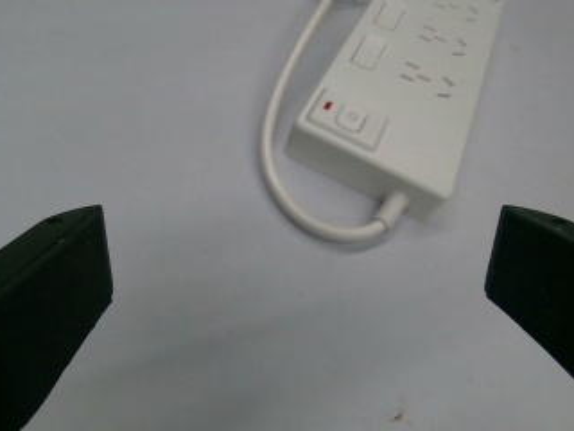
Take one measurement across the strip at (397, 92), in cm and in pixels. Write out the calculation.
Actual size: about 8.7 cm
Endpoints: (324, 73), (472, 113)
Apparent size = sqrt((472 - 324)^2 + (113 - 73)^2) = 153 px
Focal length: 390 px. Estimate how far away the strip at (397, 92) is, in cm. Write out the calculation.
Distance = focal length * actual size / apparent size = 390 * 8.7 / 153 = 22.2 cm
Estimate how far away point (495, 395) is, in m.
0.169
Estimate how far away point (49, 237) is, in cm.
7.3
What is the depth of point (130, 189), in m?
0.188
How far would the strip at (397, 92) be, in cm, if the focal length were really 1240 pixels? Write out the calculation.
Distance = focal length * actual size / apparent size = 1240 * 8.7 / 153 = 70.5 cm
